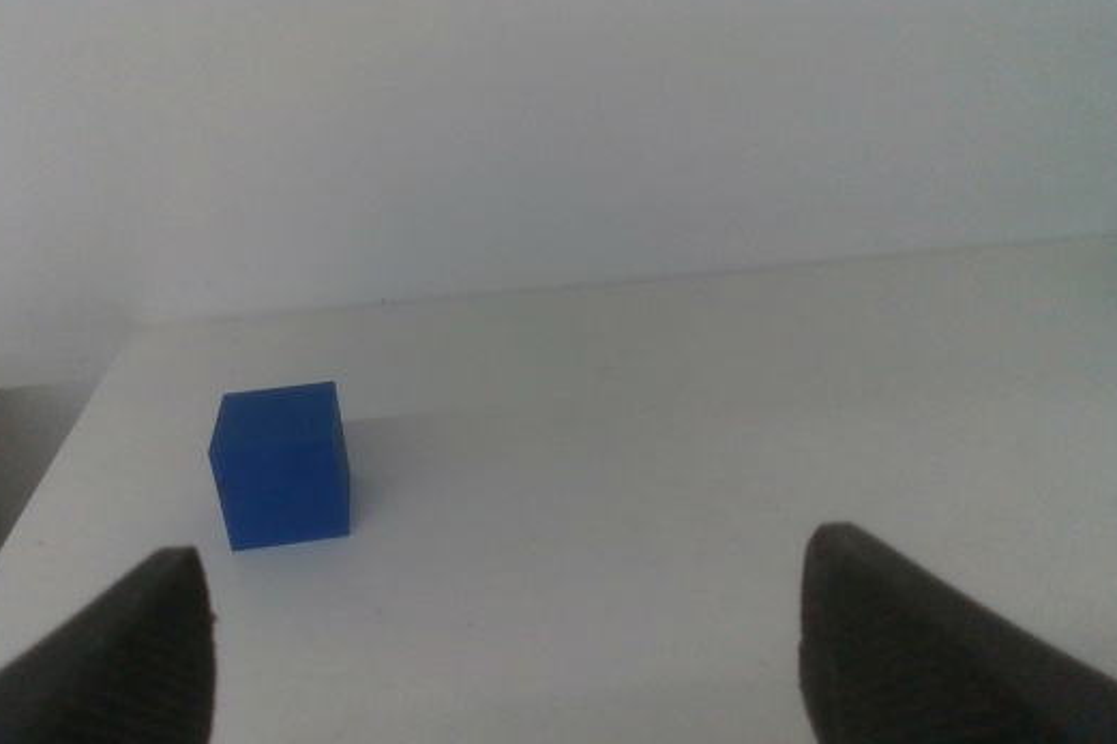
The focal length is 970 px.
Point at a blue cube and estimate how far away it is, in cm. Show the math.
Pixel: (277, 451)
Edge pixels: (269, 390), (289, 541)
Span in the image = sqrt((289 - 269)^2 + (541 - 390)^2) = 152 px
Real span ≈ 6.7 cm
Distance = focal length * real span / span in the image = 970 * 6.7 / 152 = 42.8 cm
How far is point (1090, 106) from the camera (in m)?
0.60
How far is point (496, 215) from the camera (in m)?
0.62
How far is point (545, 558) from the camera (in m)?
0.40
